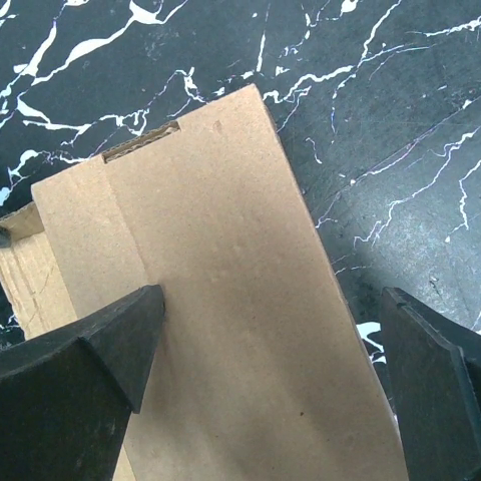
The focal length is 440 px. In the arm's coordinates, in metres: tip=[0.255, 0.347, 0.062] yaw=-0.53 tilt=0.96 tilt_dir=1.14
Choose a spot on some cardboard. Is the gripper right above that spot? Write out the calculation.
Cardboard: at (176, 214)
Spot straight below the gripper: (268, 296)
Offset right in the picture ≈ -0.031 m
Offset up in the picture ≈ 0.028 m
Picture right, in the arm's axes = (cos(yaw), sin(yaw)) = (cos(-0.53), sin(-0.53)) = (0.863, -0.506)
Picture up, in the arm's axes = (-sin(yaw), cos(yaw)) = (0.506, 0.863)
Move = offset right × picture right + offset up × picture up = -0.031 × (0.863, -0.506) + 0.028 × (0.506, 0.863) = (-0.013, 0.040) m
Goal = tip + move = (0.255, 0.347) + (-0.013, 0.040) = (0.242, 0.387) m
Length of the move = √((-0.013)² + 0.040²) = 0.042 m
Lined up (within 0.02 m)? 0.042 ≥ 0.02, so no
